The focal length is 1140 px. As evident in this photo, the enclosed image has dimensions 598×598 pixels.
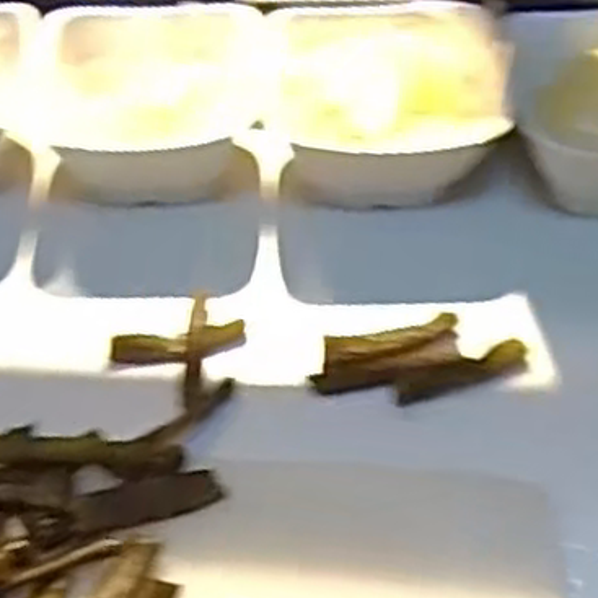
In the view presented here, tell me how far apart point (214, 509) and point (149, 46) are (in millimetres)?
350

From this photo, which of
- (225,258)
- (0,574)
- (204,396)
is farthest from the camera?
(225,258)

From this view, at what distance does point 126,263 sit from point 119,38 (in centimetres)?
16.4

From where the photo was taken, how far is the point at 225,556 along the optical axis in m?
0.556

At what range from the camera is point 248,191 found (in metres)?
0.767

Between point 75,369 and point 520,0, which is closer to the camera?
point 75,369

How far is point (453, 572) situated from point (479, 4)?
1.276 feet

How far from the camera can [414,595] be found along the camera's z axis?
55.6cm

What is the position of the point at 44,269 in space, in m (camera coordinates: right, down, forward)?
(-0.162, -0.019, 0.719)

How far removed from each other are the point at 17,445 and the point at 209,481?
0.333ft

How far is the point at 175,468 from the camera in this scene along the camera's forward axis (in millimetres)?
587

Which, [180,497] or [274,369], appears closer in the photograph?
[180,497]

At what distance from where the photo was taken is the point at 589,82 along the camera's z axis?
718mm

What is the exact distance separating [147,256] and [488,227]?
0.217m

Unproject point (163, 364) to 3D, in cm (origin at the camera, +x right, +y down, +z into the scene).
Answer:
(-7.8, 3.8, 65.8)

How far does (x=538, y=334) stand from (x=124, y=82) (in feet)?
1.045

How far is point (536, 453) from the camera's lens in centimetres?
62.6

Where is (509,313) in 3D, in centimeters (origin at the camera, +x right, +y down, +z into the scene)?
(12.3, 0.9, 68.9)

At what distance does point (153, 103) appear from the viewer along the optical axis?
763 mm

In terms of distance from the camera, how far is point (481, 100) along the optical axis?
750mm

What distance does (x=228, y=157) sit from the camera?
0.779 meters

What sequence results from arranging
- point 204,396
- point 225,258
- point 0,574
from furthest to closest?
point 225,258, point 204,396, point 0,574

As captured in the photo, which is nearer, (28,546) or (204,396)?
(28,546)
